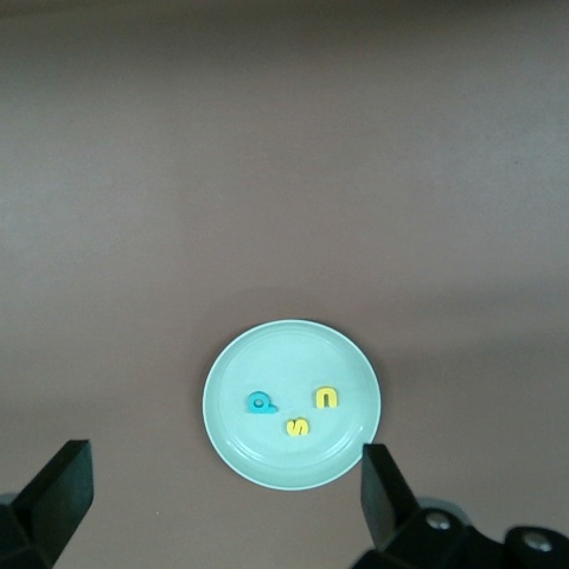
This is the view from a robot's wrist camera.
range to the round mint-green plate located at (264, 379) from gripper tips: 367 millimeters
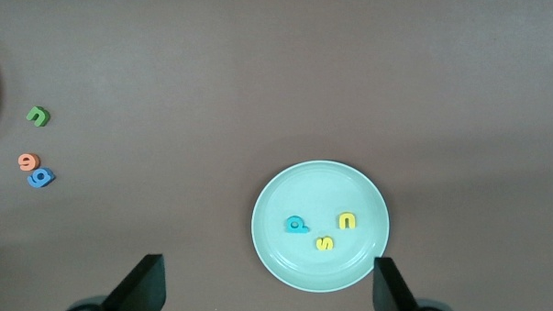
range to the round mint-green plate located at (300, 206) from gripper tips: 367 millimeters
